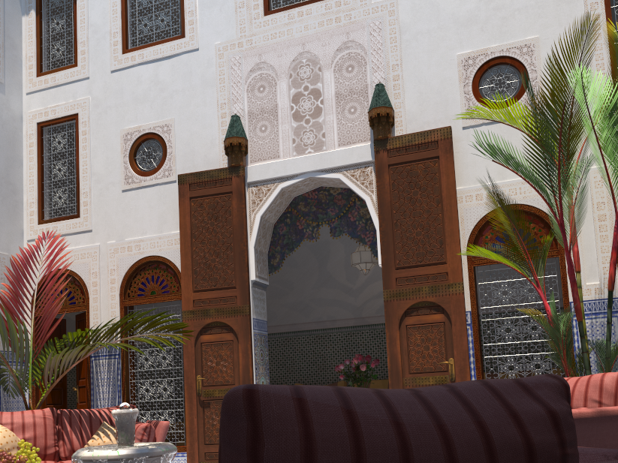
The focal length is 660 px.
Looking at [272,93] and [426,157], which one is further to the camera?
[272,93]

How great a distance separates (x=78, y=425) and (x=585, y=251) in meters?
3.62

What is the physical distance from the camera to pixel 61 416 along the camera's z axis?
14.5ft

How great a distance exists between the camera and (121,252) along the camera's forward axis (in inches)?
226

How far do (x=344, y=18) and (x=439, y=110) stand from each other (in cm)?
112

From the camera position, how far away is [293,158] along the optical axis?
5.31 meters

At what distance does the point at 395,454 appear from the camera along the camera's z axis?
774 millimetres

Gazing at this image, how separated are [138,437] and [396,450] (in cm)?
371

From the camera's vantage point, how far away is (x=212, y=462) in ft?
16.2

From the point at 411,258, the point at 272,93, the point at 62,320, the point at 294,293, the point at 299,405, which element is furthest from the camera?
the point at 294,293

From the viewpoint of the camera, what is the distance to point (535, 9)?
16.0 feet

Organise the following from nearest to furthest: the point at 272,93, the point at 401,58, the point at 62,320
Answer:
1. the point at 401,58
2. the point at 272,93
3. the point at 62,320

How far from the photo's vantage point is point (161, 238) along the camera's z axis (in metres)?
5.62

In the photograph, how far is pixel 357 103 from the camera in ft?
17.1

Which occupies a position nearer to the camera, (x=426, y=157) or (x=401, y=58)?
(x=426, y=157)

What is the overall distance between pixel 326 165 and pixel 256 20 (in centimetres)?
143

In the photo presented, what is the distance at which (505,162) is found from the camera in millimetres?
3637

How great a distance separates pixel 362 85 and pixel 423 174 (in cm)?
91

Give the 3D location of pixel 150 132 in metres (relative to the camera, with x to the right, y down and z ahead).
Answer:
(-1.37, -0.84, 5.88)

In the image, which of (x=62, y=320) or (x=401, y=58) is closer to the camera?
(x=401, y=58)

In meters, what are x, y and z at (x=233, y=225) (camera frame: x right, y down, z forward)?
(-0.60, -0.04, 5.32)

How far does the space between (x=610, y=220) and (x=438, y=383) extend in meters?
1.57

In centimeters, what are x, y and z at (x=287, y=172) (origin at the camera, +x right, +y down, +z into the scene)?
(-17, -45, 530)
